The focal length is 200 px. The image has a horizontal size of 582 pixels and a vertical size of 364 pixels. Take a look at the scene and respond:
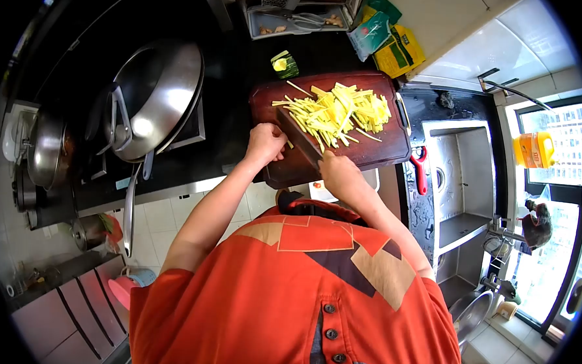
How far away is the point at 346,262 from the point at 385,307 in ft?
0.26

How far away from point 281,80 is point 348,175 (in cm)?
30.2

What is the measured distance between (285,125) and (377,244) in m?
0.34

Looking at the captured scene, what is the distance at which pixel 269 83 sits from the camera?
46.7cm

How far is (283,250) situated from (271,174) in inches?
10.17

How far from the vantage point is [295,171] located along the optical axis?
1.523 feet

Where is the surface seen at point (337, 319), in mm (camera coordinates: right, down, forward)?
(49, 144, 172)

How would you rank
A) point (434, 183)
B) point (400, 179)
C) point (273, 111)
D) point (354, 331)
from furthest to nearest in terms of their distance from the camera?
point (434, 183) > point (400, 179) > point (273, 111) > point (354, 331)

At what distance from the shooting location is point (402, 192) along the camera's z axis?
20.28 inches

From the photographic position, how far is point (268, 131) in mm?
402

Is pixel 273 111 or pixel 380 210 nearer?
pixel 380 210

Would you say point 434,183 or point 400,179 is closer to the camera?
point 400,179

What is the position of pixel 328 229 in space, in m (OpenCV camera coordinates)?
(0.050, 0.064, 0.262)

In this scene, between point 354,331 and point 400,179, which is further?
point 400,179

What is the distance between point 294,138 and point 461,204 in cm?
86.8

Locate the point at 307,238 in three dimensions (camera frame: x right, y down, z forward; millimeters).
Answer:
(21, 72, 249)

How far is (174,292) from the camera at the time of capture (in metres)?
0.18

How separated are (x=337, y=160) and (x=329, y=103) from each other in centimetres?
17.2

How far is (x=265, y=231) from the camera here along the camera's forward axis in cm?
25.1

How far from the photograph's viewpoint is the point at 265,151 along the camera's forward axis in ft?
1.27

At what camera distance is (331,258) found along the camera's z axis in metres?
0.23

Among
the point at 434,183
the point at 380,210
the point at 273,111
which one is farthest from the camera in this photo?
the point at 434,183

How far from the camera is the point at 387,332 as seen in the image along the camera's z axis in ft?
0.49
